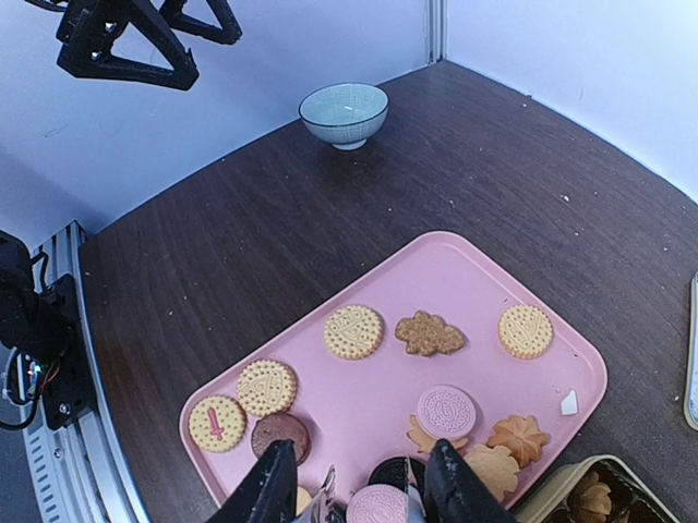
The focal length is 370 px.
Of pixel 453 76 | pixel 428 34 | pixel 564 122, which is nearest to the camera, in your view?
pixel 564 122

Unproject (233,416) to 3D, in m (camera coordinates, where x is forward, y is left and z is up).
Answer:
(0.262, 0.095, -0.124)

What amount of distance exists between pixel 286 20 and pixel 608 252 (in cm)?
52.5

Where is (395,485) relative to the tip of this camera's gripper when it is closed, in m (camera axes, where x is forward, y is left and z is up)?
(0.124, -0.026, -0.098)

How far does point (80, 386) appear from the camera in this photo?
0.281 meters

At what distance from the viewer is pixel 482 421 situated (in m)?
0.248

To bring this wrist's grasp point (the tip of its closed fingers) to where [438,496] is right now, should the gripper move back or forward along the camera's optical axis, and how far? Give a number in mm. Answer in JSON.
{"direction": "back", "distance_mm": 17}

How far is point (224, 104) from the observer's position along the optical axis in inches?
19.53

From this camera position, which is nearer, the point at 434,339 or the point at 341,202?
the point at 434,339

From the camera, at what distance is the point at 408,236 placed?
0.367 metres

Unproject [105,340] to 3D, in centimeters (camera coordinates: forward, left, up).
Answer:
(32.4, 26.5, -8.7)

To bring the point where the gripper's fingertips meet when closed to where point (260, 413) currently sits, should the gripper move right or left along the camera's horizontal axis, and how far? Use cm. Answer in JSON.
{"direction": "left", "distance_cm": 7.4}

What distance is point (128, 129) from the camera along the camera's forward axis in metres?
0.427

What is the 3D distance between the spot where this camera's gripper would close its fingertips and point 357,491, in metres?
0.175

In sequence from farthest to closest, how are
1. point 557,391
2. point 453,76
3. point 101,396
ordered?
point 453,76
point 101,396
point 557,391

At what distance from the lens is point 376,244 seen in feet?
1.197

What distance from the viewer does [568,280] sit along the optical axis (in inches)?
12.44

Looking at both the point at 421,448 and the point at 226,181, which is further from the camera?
the point at 226,181

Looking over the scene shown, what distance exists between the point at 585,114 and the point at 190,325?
618mm

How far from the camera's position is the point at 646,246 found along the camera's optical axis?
32.7 cm

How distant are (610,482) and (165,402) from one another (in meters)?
0.352

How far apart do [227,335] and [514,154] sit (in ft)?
1.306

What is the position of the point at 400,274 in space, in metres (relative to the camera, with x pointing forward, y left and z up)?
(0.337, -0.042, -0.014)

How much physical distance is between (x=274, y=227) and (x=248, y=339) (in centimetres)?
13.3

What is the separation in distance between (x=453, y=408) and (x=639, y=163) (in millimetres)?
449

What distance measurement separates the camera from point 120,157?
0.444 meters

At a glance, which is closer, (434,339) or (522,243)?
(434,339)
